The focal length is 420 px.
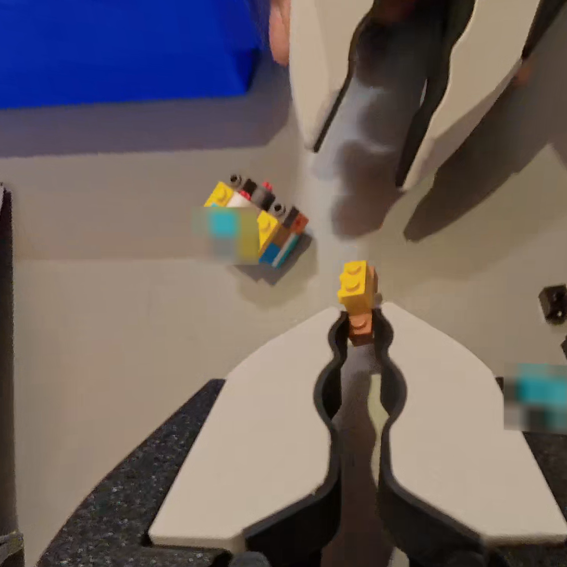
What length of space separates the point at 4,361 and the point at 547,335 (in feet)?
0.72

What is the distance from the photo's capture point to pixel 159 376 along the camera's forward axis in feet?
0.57

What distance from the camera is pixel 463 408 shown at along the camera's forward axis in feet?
0.26

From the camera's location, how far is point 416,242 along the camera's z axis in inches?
6.70

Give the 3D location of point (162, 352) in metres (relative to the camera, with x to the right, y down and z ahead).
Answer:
(-0.047, 0.030, 0.179)

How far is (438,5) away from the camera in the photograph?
226 mm

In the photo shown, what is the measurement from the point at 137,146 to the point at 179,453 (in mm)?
191

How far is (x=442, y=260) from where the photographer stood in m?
0.16

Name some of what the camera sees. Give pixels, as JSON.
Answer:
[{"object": "half-built model", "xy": [261, 222]}]

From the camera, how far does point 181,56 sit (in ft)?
0.71

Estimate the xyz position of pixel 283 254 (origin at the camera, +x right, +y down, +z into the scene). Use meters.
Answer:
(0.001, -0.011, 0.178)

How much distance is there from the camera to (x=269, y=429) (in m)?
0.08

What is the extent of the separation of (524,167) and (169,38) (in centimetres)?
16.2

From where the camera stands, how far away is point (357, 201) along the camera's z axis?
0.19m
